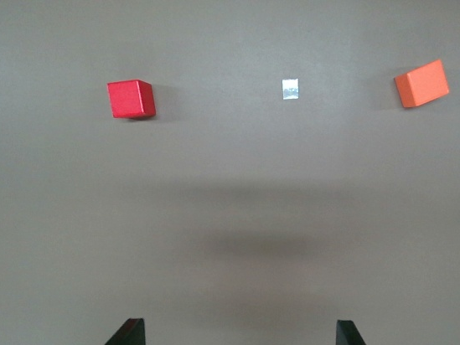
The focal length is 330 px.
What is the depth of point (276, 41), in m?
0.49
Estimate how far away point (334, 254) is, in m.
0.57
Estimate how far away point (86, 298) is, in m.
0.61
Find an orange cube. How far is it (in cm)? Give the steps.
Location: (422, 84)
Opposite edges: (415, 68), (429, 101)
Size in the image = sqrt((429 - 415)**2 + (101 - 68)**2) = 36 px
Real size ~ 5.1 cm
Depth = focal length * real size / size in the image = 330 * 5.1 / 36 = 46.7 cm
